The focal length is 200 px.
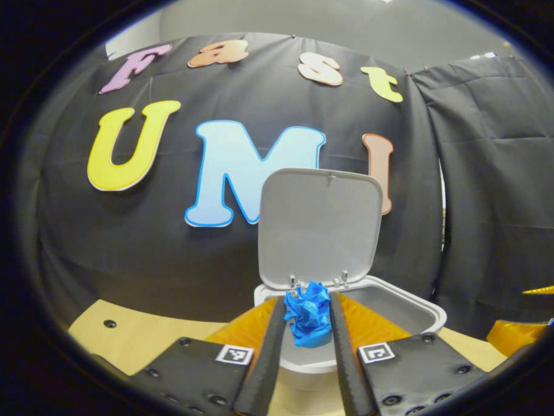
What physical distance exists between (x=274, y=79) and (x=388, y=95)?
1.824 ft

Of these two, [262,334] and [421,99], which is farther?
[421,99]

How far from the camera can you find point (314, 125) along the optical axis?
22.75 inches

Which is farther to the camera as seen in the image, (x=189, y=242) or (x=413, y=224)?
(x=413, y=224)

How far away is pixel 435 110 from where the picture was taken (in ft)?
2.06

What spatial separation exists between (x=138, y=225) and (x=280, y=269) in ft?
1.46

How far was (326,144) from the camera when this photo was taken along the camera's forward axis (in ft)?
1.92

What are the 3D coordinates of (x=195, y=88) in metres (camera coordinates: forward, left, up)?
(0.496, 0.296, 0.451)

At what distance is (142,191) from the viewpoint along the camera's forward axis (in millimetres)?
461

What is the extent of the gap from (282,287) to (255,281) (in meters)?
0.28

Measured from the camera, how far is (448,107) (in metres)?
0.54

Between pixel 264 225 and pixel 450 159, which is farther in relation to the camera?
pixel 450 159

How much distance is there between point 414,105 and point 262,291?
1.11 m

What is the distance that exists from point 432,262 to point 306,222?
2.400ft

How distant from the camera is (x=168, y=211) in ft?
1.58

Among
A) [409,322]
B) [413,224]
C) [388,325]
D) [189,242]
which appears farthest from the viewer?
[413,224]

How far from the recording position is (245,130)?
521 millimetres

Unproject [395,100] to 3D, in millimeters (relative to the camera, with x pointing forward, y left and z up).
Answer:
(689, -558, 617)

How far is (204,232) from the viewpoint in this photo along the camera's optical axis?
503mm

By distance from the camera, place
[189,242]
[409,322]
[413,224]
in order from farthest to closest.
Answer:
[413,224] → [189,242] → [409,322]

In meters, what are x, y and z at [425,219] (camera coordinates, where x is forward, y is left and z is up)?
(0.632, -0.611, -0.054)

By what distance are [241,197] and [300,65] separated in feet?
2.02

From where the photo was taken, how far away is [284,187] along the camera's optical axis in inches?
10.48
